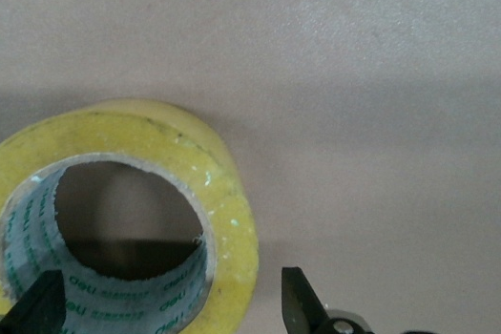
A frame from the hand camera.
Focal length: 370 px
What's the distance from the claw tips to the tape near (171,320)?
25 millimeters
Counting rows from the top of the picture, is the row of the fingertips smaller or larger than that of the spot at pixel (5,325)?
smaller
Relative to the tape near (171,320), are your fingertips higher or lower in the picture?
higher
